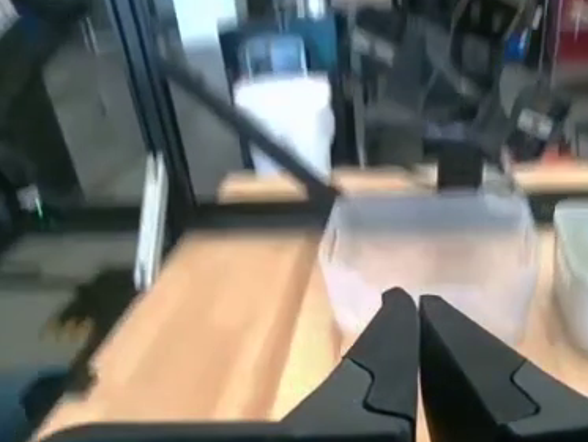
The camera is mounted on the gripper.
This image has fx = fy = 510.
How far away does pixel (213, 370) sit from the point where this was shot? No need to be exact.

18 inches

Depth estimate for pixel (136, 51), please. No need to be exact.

23 inches

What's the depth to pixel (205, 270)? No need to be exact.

24 inches

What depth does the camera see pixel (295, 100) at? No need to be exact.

91 inches

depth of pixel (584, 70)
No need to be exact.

125 inches

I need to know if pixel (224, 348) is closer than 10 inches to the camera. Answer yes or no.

No

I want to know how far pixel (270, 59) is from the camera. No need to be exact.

102 inches

